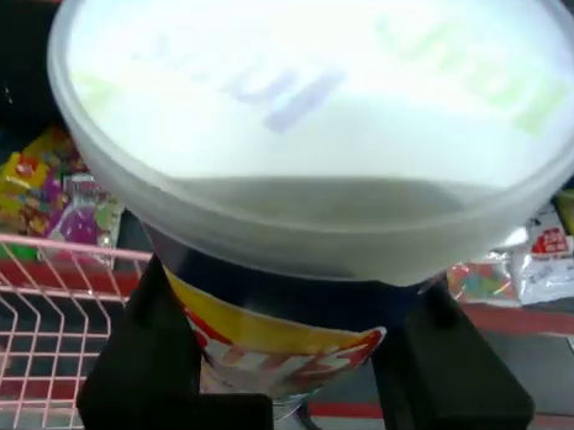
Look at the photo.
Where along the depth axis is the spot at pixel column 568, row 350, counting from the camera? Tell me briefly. Roughly 45.8 inches from the viewpoint.
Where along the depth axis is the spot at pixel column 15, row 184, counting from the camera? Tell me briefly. Roughly 21.9 inches from the viewpoint.
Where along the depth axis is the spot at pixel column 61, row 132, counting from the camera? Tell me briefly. Roughly 25.6 inches from the viewpoint.
